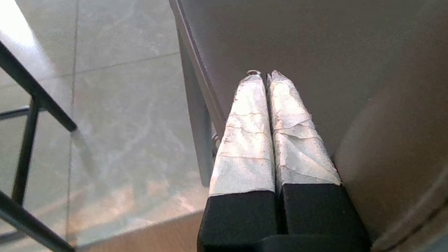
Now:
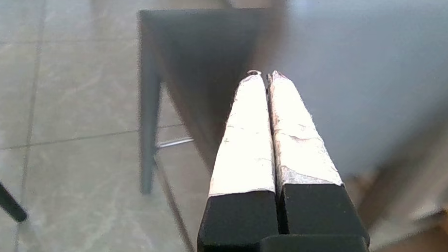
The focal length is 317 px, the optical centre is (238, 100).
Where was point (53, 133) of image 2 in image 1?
[94, 62]
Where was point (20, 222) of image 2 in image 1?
[71, 132]
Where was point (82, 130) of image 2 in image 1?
[119, 58]
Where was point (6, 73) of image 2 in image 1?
[52, 17]
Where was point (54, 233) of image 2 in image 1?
[100, 139]
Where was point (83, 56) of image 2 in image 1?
out of view
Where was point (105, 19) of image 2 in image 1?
out of view
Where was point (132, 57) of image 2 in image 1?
out of view
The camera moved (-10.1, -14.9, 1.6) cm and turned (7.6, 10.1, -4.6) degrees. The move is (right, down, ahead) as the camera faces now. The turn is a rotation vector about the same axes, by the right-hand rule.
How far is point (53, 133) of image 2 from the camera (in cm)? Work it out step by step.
Same point in image 1: (94, 62)
Lens distortion: small
Corrected for the turn = (94, 62) rotated by (-7.6, -10.1, 4.6) degrees = (24, 88)
Disparity in y = 88 − 133 = -45 px
Pixels from centre = 88 − 100 = -12 px
Depth = (focal length × move down − pixels from centre × move ahead) / disparity = (317 × (-14.9) − (-12) × 1.6) / (-45) = (-4723.3 − (-19.2)) / (-45) = -4704.1 / (-45) = 104.5 cm
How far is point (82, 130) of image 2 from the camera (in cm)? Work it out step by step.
Same point in image 1: (119, 58)
Lens distortion: small
Corrected for the turn = (119, 58) rotated by (-7.6, -10.1, 4.6) degrees = (54, 86)
Disparity in y = 86 − 130 = -44 px
Pixels from centre = 86 − 100 = -14 px
Depth = (focal length × move down − pixels from centre × move ahead) / disparity = (317 × (-14.9) − (-14) × 1.6) / (-44) = (-4723.3 − (-22.4)) / (-44) = -4700.9 / (-44) = 106.8 cm
